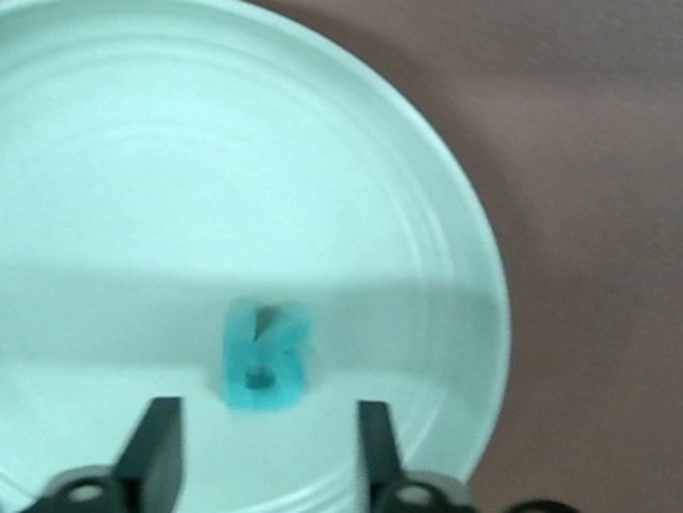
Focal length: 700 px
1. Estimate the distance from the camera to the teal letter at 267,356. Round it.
About 21 cm.
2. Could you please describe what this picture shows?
A small blue letter-shaped piece rests on a pale mint green plate on a brownish surface, with the dark jaws of a gripper at the bottom edge.
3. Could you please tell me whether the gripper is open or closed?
The gripper is open.
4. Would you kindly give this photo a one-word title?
Letter
